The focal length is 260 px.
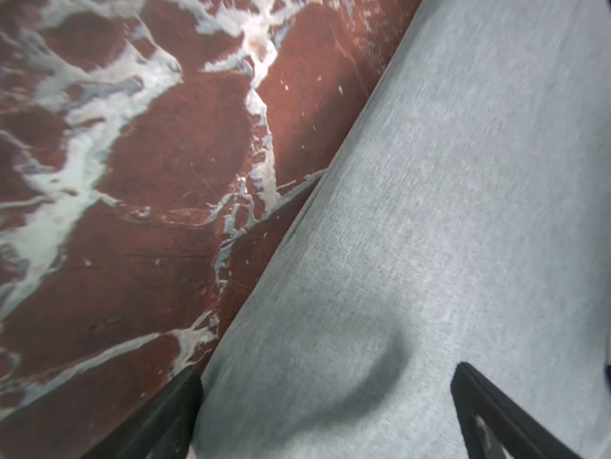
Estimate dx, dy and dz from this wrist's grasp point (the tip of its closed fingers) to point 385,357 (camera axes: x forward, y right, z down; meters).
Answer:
(0.013, 0.026, 0.001)

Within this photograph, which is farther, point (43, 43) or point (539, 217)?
point (539, 217)

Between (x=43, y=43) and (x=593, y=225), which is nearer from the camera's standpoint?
(x=43, y=43)

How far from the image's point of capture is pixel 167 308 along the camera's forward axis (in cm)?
11.4

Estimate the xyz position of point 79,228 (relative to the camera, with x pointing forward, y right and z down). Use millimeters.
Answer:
(106, -86, 0)

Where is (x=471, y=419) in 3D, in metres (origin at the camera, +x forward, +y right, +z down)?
(0.079, 0.054, 0.057)

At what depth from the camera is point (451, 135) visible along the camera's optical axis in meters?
0.119

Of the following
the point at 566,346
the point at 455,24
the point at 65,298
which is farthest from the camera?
the point at 566,346

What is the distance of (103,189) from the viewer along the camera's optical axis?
109 mm

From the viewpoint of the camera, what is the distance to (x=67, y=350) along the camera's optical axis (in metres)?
0.104

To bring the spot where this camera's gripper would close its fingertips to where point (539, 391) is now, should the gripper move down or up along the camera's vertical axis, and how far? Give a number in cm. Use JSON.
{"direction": "down", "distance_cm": 3.7}

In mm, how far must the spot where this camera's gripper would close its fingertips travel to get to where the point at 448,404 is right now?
67

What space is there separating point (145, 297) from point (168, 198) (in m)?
0.039

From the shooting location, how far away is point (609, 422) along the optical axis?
16.3 centimetres

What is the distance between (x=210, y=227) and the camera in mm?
121

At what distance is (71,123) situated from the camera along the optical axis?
0.350ft

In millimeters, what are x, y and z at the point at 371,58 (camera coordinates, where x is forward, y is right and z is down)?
(153, 41, -97)

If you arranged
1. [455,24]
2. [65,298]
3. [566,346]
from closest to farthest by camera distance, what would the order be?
1. [65,298]
2. [455,24]
3. [566,346]

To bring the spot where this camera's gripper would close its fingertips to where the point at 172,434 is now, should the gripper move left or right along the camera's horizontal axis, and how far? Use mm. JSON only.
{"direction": "left", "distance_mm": 49}

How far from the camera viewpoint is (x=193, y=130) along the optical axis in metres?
0.120

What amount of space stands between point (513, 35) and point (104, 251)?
0.229 metres

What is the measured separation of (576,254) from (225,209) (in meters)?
0.217

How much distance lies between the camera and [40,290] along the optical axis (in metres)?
0.102

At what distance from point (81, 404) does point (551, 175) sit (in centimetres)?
25.6

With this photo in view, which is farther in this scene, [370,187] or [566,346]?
[566,346]

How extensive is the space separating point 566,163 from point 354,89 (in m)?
0.144

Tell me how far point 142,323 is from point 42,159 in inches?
2.67
